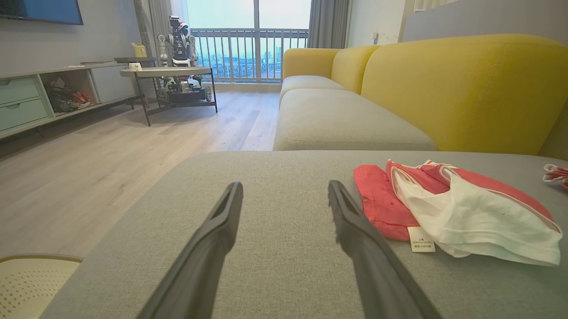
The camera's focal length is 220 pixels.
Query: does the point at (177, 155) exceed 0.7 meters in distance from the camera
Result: Yes.
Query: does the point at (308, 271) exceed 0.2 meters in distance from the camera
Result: Yes.
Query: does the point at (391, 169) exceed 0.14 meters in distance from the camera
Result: Yes.
